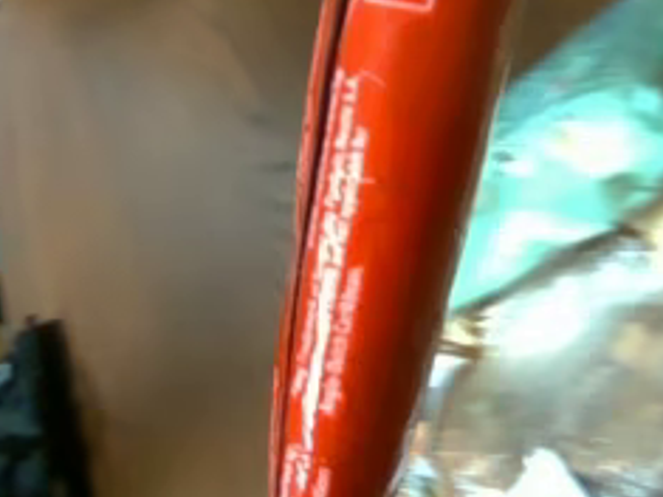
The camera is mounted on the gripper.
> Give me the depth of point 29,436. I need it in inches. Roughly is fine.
19
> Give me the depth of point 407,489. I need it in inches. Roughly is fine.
11
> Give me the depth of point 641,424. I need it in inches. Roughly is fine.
9
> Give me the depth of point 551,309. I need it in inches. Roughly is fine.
11
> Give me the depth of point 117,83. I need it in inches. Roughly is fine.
23
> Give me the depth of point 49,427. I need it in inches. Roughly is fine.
19
